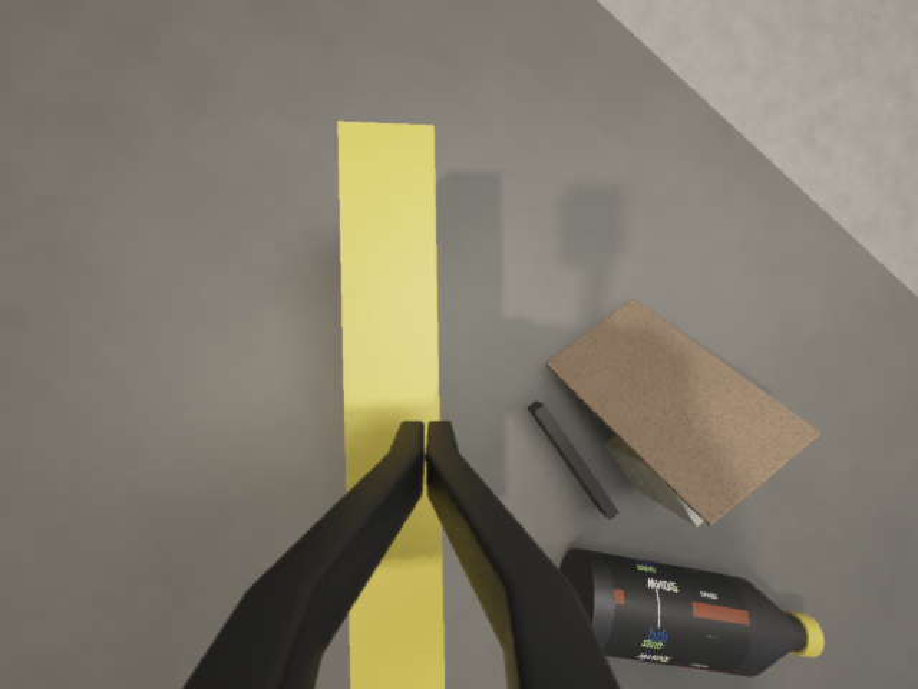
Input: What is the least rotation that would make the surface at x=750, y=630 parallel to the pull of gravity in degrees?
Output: 71
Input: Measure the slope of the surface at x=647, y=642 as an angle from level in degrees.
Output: 12
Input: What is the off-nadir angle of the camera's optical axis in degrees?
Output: 8
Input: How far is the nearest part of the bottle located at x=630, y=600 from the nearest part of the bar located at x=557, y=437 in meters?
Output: 0.025
